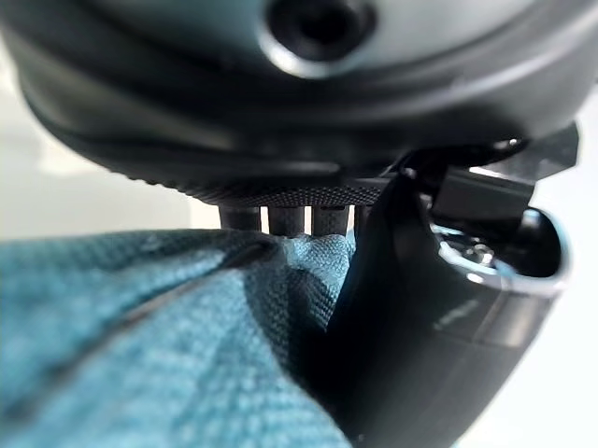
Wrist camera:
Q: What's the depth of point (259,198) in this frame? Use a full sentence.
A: Along the camera's viewing axis, point (259,198) is 8.9 cm out.
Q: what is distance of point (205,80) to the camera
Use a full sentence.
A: The distance between the lens and point (205,80) is 5.1 cm.
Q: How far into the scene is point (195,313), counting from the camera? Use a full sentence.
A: The depth of point (195,313) is 6.2 cm.
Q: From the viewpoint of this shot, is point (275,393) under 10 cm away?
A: yes
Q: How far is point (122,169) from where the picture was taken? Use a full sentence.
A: Along the camera's viewing axis, point (122,169) is 6.8 cm out.
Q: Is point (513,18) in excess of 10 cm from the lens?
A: no
